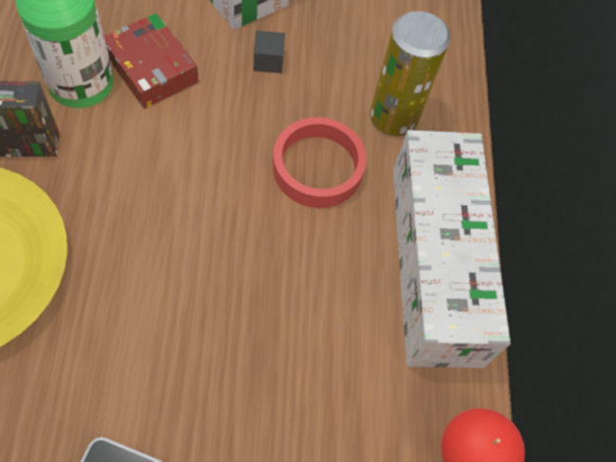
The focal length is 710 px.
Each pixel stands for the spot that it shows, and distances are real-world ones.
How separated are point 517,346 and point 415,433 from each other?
734mm

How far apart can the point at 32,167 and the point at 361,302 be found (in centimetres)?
34.6

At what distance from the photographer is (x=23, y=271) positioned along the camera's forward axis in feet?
2.114

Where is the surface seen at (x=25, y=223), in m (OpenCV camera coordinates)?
(-0.262, -0.007, 0.661)

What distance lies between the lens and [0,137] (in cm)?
66.9

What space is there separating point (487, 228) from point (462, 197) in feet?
0.117

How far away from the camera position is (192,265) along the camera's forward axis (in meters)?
0.666

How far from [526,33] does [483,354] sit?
0.959 m

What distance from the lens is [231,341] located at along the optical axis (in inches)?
25.08

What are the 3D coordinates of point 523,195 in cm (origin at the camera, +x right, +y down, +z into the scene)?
(40.0, -6.5, 132.9)

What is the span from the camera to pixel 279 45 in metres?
0.752

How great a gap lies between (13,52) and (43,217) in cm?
21.5

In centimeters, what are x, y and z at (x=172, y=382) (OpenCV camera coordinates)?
(-11.7, 13.1, 61.6)

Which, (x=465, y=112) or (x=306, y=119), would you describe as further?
(x=465, y=112)

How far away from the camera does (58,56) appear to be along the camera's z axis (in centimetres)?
66.1

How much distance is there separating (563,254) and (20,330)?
0.832 meters

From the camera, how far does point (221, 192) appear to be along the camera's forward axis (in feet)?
2.307

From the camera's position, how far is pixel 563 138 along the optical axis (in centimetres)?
116.5

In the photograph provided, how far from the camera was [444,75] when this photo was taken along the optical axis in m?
0.794
